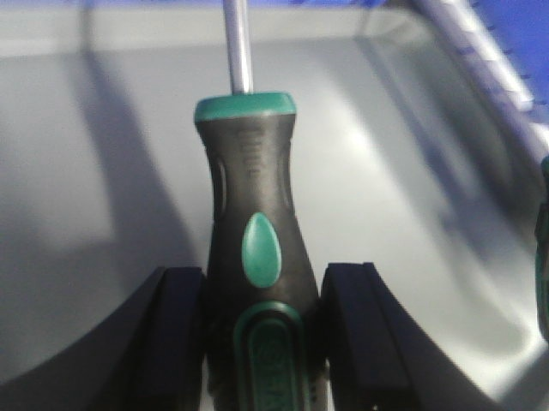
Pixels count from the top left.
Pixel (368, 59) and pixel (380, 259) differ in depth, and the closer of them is pixel (380, 259).
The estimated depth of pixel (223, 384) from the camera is 0.097 m.
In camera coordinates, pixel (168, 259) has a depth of 0.162 m.
